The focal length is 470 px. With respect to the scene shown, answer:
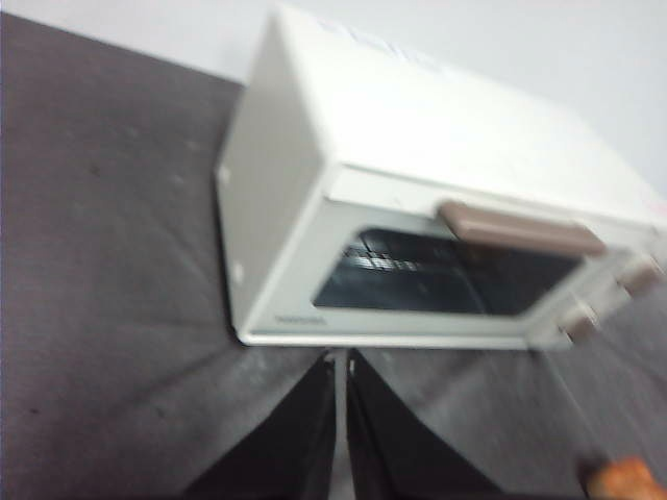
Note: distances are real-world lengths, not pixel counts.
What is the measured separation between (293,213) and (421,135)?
0.099m

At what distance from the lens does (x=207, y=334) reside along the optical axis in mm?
380

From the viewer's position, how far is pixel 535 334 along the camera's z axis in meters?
0.486

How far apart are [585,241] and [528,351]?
0.827 feet

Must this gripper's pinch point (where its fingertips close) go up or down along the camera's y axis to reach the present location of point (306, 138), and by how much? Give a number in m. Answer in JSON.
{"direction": "up", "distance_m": 0.091}

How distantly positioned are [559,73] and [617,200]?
47.6 centimetres

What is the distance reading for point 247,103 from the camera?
406mm

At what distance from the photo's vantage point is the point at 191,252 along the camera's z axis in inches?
17.06

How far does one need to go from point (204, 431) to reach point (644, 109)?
2.968 ft

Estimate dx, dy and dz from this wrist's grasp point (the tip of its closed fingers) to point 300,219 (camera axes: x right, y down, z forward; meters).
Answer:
(-0.023, -0.045, 0.141)

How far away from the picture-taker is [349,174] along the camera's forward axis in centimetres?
25.6

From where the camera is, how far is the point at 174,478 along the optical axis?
0.297m

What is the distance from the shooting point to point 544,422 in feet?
1.543

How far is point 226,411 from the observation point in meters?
0.341

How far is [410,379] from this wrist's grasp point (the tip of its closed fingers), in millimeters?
323

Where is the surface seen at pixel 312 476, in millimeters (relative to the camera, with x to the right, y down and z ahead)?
(-5, 38, 79)

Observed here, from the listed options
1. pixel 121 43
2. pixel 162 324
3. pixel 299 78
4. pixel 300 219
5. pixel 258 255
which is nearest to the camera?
pixel 300 219

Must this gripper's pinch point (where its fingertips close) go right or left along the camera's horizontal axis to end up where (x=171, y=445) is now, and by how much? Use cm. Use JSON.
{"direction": "left", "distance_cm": 11.0}

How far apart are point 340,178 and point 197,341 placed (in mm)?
195

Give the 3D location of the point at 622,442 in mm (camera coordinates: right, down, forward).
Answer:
(297, 203, 501)

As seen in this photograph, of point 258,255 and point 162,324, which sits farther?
point 162,324

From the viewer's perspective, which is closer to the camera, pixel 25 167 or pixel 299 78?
pixel 299 78

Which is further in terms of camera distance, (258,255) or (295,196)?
(258,255)

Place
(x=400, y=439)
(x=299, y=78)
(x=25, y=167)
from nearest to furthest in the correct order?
(x=400, y=439) → (x=299, y=78) → (x=25, y=167)

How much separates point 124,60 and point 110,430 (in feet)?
1.628

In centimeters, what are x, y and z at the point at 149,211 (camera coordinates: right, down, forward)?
(-18.0, -3.6, 44.7)

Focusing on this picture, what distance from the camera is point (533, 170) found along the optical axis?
346mm
